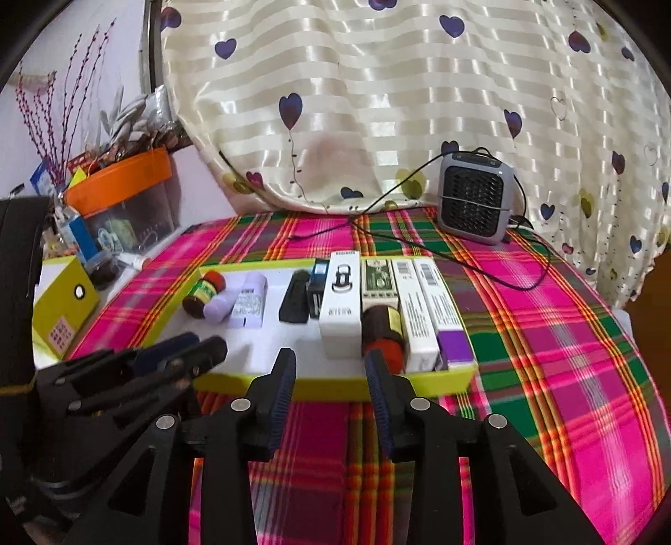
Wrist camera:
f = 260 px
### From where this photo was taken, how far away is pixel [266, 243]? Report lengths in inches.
Around 16 inches.

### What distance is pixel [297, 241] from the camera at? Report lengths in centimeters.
Around 40 centimeters.

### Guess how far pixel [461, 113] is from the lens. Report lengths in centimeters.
Around 35 centimeters.

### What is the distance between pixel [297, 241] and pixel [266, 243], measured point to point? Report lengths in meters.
Around 0.05 meters.

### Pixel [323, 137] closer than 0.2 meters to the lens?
No.

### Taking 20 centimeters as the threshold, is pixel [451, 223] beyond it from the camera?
Yes.

